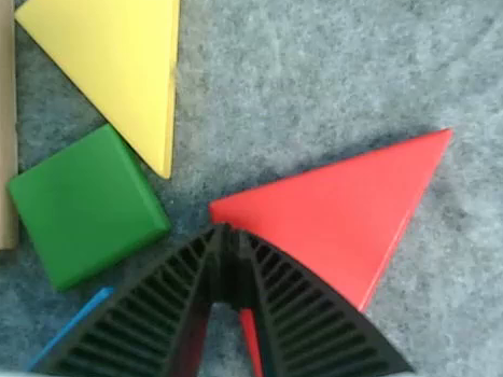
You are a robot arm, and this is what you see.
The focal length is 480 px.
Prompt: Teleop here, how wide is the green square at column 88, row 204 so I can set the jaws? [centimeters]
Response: Around 3.5 centimeters across.

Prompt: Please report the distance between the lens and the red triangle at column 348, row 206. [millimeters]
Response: Approximately 127 millimeters.

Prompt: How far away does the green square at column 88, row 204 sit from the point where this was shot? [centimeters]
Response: 13.5 centimeters, roughly.

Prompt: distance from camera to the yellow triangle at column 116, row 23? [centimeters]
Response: 14.2 centimeters.

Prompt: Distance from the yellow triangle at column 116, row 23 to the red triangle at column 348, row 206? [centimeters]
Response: About 8.4 centimeters.

